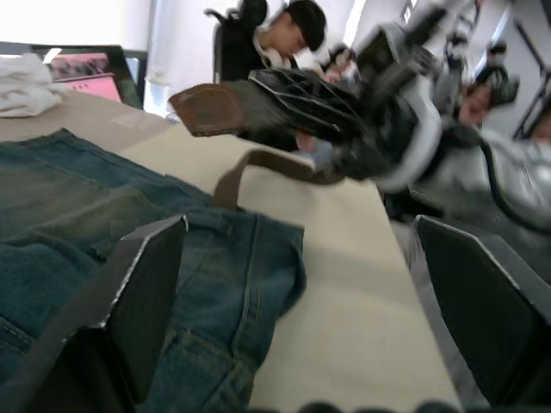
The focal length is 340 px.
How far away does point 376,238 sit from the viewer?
1.402ft

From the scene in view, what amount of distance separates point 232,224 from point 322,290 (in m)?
0.104

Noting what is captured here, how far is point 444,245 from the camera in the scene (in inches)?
3.40

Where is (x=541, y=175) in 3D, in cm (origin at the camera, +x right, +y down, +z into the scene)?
(20.1, -2.3, 25.1)

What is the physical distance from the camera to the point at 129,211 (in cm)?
31.7

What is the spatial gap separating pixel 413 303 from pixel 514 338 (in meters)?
0.278

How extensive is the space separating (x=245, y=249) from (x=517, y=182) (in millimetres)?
222

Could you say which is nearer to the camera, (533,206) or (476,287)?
(476,287)

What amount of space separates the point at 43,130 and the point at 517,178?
548 mm

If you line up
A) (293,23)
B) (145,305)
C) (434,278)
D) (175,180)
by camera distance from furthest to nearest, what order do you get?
1. (293,23)
2. (175,180)
3. (434,278)
4. (145,305)

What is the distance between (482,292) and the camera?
0.071m

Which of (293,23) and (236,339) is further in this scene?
(293,23)

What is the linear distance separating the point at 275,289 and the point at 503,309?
198mm

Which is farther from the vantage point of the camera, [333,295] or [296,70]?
[333,295]

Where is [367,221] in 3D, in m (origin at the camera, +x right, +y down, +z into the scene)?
(0.127, 0.022, 0.466)

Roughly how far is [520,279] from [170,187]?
367mm

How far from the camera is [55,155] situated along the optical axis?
0.389 meters

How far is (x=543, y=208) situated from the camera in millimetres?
248

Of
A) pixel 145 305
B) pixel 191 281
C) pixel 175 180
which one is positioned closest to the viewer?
pixel 145 305

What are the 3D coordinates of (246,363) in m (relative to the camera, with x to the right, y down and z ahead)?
(-0.016, 0.089, 0.189)

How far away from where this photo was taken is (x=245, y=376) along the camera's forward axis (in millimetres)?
181

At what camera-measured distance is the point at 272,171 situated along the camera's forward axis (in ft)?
1.778

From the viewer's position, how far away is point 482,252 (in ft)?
0.235
